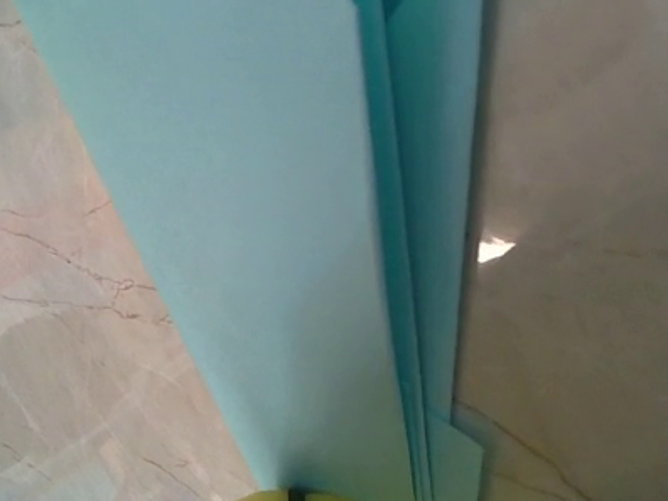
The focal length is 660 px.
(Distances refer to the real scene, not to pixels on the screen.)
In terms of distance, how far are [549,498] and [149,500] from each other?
9.5cm

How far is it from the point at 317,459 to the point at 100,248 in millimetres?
48

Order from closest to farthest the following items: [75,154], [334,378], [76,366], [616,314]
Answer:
[616,314], [334,378], [75,154], [76,366]

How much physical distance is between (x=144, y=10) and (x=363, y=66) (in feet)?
0.096

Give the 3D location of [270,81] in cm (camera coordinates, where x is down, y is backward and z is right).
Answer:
(-1.6, -6.3, -0.6)

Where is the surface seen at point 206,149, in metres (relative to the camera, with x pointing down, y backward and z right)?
(-0.011, -0.073, -0.014)

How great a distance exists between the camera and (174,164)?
0.257 ft

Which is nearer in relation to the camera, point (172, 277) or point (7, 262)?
point (172, 277)

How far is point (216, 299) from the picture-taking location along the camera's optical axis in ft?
0.277

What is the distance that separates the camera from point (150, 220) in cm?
8.7

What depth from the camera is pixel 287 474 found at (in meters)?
0.091

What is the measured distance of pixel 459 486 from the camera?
0.071 metres

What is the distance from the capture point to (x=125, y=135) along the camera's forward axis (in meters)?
0.083

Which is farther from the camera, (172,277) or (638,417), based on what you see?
(172,277)

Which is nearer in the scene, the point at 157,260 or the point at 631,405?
the point at 631,405

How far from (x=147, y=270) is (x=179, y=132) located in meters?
0.028

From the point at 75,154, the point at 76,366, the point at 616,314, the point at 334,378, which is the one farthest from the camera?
the point at 76,366

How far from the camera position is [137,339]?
10.7cm

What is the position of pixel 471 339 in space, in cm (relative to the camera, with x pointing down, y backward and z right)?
(0.8, -6.2, 1.3)

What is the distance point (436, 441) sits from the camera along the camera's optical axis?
70 mm

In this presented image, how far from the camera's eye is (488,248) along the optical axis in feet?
0.188
